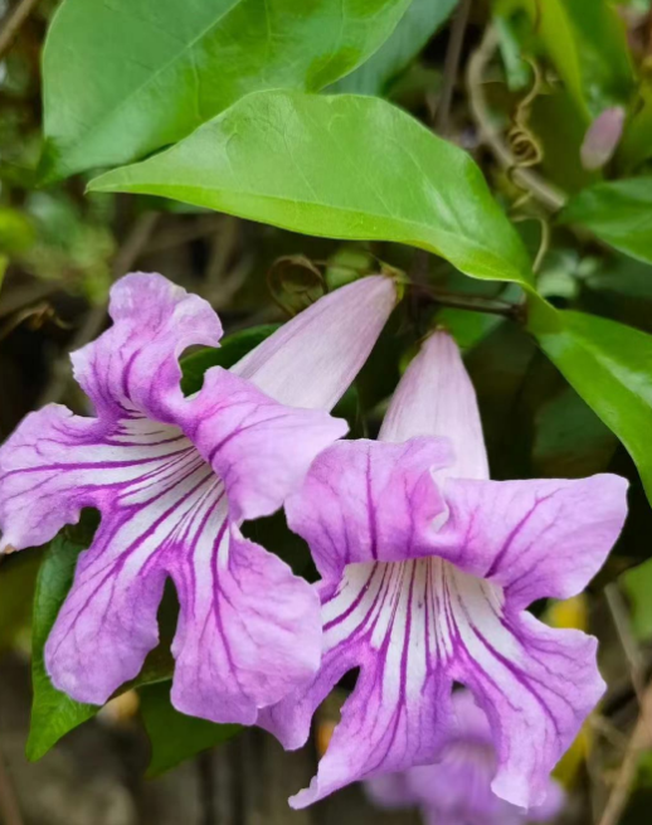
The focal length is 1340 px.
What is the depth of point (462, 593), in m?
0.265
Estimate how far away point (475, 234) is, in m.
0.267
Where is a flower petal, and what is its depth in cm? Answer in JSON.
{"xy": [384, 682], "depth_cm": 24.7}
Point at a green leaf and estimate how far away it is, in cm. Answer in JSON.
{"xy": [336, 178], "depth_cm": 24.5}
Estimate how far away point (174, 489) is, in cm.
26.7
